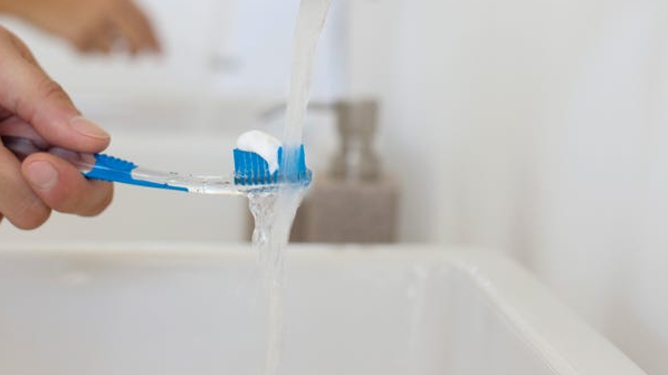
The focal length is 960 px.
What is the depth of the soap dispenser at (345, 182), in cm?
68.7
